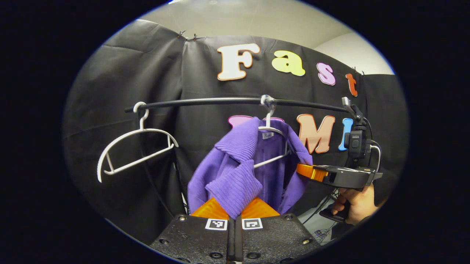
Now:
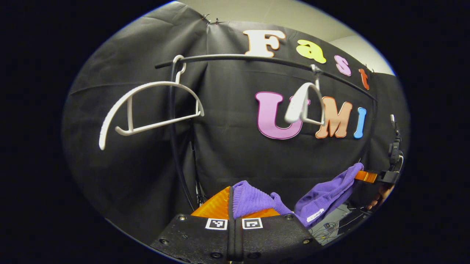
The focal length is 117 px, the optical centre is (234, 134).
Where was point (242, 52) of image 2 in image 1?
[215, 75]
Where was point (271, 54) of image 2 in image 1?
[243, 74]
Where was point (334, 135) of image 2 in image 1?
[314, 151]
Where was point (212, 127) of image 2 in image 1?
[189, 151]
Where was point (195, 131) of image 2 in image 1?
[175, 154]
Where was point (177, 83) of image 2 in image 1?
[142, 130]
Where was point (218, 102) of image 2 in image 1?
[194, 128]
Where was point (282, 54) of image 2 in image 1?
[255, 72]
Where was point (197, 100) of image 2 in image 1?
[168, 135]
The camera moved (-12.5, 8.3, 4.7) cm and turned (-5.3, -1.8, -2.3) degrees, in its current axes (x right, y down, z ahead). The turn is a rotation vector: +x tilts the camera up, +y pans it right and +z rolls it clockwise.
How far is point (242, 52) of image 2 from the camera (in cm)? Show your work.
Same point in image 1: (215, 75)
Lens distortion: too large to triangulate
Depth by eye ≈ 54.0 cm
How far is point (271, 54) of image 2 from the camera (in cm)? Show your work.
Same point in image 1: (243, 74)
Lens distortion: too large to triangulate
Depth by eye ≈ 51.2 cm
